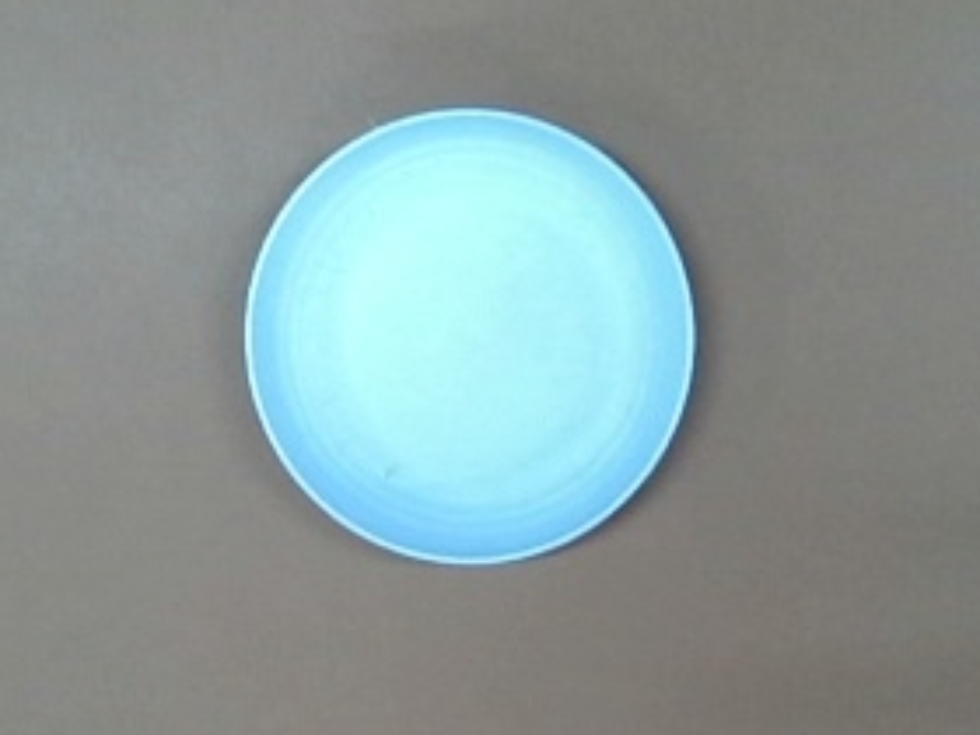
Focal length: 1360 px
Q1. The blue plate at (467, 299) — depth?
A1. 61.6 cm

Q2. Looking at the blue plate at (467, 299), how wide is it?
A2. 20.0 cm

